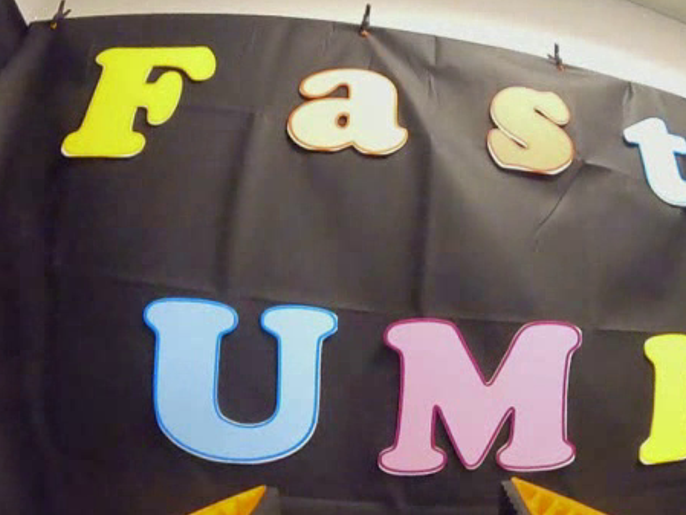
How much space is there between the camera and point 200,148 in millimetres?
889

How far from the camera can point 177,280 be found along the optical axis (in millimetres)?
815

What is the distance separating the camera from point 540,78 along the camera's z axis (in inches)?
38.01

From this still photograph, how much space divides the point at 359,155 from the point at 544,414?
631 millimetres

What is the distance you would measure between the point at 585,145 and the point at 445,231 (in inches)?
15.50

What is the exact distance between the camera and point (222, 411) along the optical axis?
2.481ft

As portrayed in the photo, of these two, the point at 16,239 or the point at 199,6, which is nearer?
the point at 16,239

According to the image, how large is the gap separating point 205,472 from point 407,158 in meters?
0.73

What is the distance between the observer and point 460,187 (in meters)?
0.88

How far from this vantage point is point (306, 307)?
0.81 metres

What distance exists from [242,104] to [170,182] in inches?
8.99

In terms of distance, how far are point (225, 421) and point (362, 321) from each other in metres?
0.30

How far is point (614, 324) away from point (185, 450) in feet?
2.65

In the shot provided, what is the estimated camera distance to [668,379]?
0.76 m

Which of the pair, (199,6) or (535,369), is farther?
(199,6)

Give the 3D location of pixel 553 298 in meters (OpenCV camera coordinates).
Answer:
(0.377, 0.082, 0.813)

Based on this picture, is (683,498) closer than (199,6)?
Yes

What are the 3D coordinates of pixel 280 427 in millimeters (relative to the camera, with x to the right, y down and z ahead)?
(-106, 311, 744)

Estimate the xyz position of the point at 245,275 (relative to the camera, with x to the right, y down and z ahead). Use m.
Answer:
(-0.167, 0.034, 0.819)

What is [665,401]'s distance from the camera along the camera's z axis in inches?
29.46

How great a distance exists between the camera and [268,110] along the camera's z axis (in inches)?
36.20
